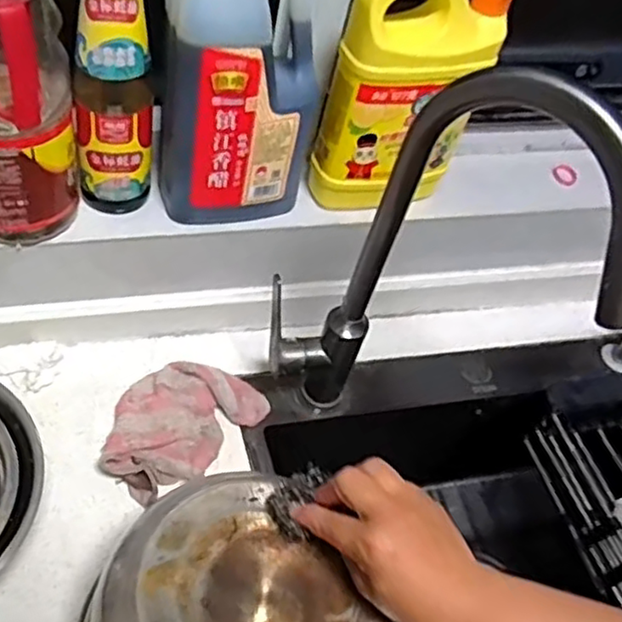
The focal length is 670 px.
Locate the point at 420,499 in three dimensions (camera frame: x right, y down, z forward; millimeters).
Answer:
(67, 123, 436)

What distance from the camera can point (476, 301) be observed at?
903 millimetres

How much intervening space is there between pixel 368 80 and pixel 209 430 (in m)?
0.36

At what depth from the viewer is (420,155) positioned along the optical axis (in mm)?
521

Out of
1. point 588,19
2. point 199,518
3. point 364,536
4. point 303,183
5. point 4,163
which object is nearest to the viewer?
point 364,536

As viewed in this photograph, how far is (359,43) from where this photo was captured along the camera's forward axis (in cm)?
61.8

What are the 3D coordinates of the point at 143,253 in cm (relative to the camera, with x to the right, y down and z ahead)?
(-19.8, -6.4, 76.5)

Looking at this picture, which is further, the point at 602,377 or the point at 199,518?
the point at 602,377

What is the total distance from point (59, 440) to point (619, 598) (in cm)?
60.9

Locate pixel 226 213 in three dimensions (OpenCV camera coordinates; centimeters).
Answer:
(-9.1, -9.6, 68.8)

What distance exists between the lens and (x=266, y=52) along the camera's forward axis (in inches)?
22.63

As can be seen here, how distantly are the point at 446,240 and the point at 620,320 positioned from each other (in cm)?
44.9

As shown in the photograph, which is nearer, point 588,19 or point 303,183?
point 303,183

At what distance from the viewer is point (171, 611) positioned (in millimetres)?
411

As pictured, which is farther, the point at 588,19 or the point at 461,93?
the point at 588,19

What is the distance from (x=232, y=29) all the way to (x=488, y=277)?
45.2 centimetres

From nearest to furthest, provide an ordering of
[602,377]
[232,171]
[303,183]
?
[232,171]
[303,183]
[602,377]

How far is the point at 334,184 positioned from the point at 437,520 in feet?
1.28

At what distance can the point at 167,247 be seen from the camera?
76.4 centimetres

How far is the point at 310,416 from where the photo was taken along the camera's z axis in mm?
730

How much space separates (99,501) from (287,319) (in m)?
0.31

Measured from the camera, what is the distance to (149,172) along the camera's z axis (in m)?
0.68

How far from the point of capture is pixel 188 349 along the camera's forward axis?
0.75 meters
